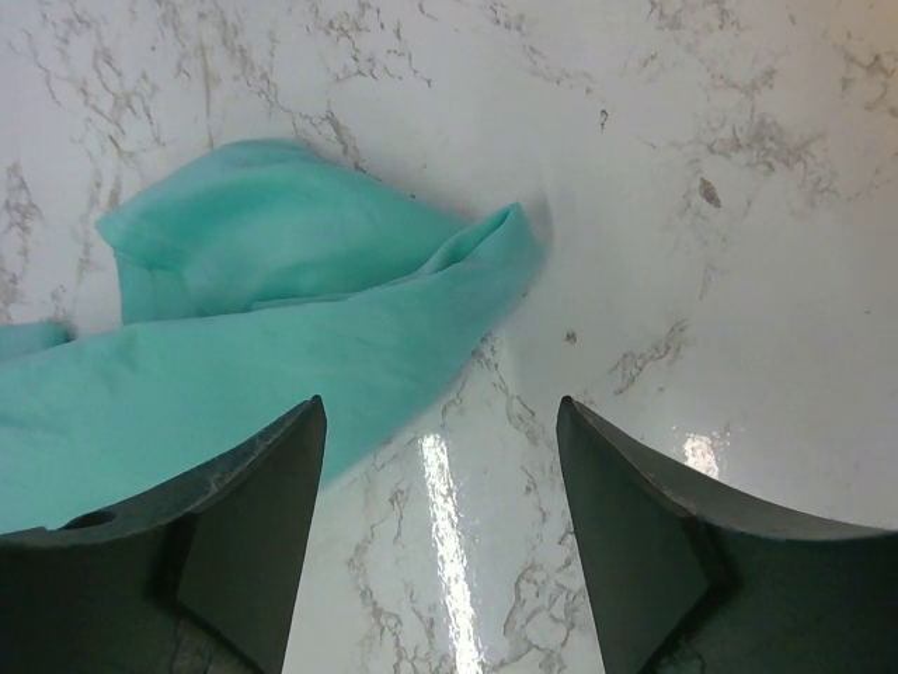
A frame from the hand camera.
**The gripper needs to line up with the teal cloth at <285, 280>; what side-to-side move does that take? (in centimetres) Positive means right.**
-7.7

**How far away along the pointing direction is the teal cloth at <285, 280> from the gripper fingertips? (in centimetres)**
11.8

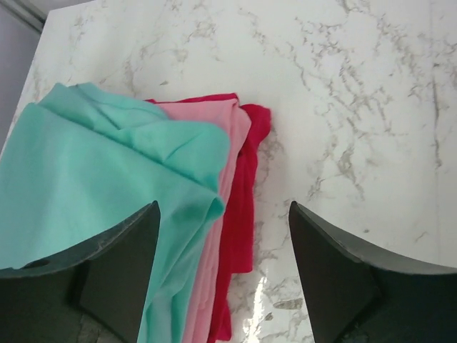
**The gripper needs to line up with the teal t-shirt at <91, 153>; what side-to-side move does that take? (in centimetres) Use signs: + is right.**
-10.9

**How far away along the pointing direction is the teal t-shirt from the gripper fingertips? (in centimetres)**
7.8

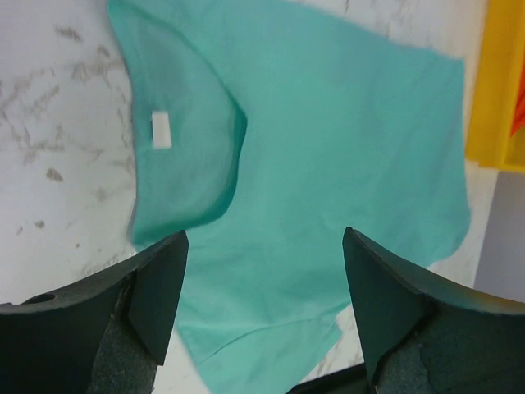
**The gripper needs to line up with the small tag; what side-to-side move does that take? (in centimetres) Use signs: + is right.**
-8.0

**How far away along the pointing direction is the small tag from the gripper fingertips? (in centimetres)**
12.3

